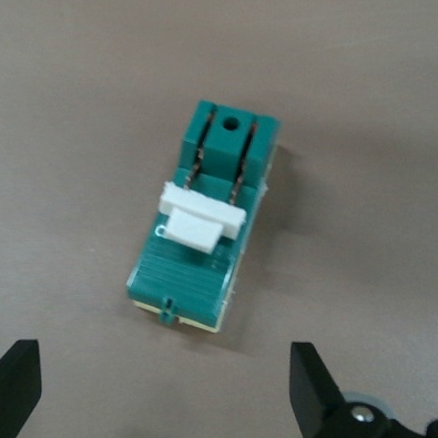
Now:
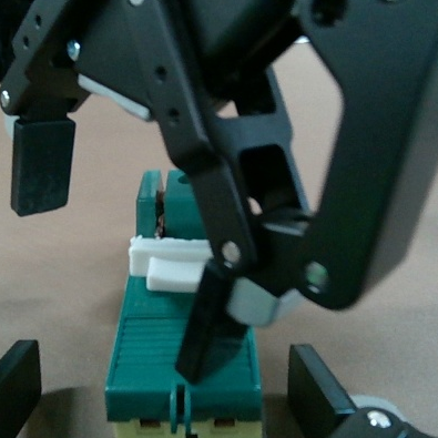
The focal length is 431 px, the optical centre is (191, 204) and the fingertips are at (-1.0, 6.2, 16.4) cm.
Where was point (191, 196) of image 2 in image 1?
[229, 150]
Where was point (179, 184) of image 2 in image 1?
[223, 130]
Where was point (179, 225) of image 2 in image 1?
[215, 164]
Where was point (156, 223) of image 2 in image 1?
[195, 161]
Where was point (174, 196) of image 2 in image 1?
[214, 147]
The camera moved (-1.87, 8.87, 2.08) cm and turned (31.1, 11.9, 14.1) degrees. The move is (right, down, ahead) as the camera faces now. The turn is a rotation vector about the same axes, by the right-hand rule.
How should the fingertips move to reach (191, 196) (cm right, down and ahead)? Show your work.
Match in image 1: (229, 150)
Lens distortion: small
Corrected for the turn = (229, 150) rotated by (-31.1, -11.9, -14.1) degrees = (153, 397)
Disparity in y = 397 - 196 = 201 px
Pixels from centre = 397 - 204 = 193 px
Depth = (focal length * move down - pixels from centre * move ahead) / disparity = (431 * 8.87 - 193 * 2.08) / 201 = (3822.97 - 401.44) / 201 = 3421.53 / 201 = 17.0 cm
Right of the camera = (x - centre x) * depth / focal length = (191 - 191) * 17.0 / 431 = 0.0 cm
Down from the camera = (y - centre y) * depth / focal length = (196 - 204) * 17.0 / 431 = -0.3 cm
Offset = (right, down, depth) - fingertips = (0.0, -0.3, 17.0) - (-1.0, 6.2, 16.4) = (1.0, -6.5, 0.6) cm
Between the fingers? no
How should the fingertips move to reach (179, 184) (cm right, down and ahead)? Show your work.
Match in image 1: (223, 130)
Lens distortion: small
Corrected for the turn = (223, 130) rotated by (-31.1, -11.9, -14.1) degrees = (141, 377)
Disparity in y = 377 - 184 = 193 px
Pixels from centre = 377 - 204 = 173 px
Depth = (focal length * move down - pixels from centre * move ahead) / disparity = (431 * 8.87 - 173 * 2.08) / 193 = (3822.97 - 359.84) / 193 = 3463.13 / 193 = 17.9 cm
Right of the camera = (x - centre x) * depth / focal length = (179 - 191) * 17.9 / 431 = -0.5 cm
Down from the camera = (y - centre y) * depth / focal length = (184 - 204) * 17.9 / 431 = -0.8 cm
Offset = (right, down, depth) - fingertips = (-0.5, -0.8, 17.9) - (-1.0, 6.2, 16.4) = (0.5, -7.0, 1.5) cm
Between the fingers? no
